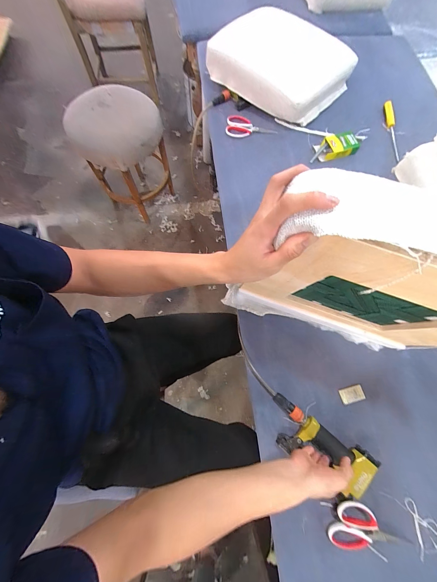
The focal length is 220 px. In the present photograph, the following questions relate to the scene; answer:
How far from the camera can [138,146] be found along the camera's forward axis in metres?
1.076

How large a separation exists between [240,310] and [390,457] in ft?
1.717

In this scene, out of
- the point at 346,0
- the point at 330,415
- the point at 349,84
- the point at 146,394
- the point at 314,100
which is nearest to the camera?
the point at 146,394

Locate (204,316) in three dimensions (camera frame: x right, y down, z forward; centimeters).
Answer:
(-4.0, 7.5, 65.7)

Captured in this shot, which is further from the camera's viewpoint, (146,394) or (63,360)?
(146,394)

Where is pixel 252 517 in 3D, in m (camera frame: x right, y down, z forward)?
(0.054, 0.357, 0.353)

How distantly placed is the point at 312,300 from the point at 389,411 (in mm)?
394

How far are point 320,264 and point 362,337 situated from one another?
41.0 cm

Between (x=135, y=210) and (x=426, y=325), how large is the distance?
1.723 metres

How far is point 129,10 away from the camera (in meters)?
1.450

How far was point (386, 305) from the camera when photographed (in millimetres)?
409

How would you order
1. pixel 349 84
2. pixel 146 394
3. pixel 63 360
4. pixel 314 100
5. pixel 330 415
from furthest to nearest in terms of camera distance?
1. pixel 349 84
2. pixel 314 100
3. pixel 330 415
4. pixel 146 394
5. pixel 63 360

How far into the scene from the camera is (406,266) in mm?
251

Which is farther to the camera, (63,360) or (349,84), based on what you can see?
(349,84)

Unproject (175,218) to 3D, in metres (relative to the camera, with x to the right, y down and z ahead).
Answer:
(-0.314, -0.529, 1.636)

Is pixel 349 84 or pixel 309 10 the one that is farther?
pixel 309 10

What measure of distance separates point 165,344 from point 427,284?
0.498m

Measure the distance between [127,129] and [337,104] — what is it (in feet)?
3.225

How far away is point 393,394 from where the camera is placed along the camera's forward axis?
607 mm

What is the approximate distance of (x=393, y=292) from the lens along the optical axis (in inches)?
12.55

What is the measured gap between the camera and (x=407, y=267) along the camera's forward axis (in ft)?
0.826

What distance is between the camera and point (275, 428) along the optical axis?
0.552m

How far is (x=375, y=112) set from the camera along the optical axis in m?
0.895
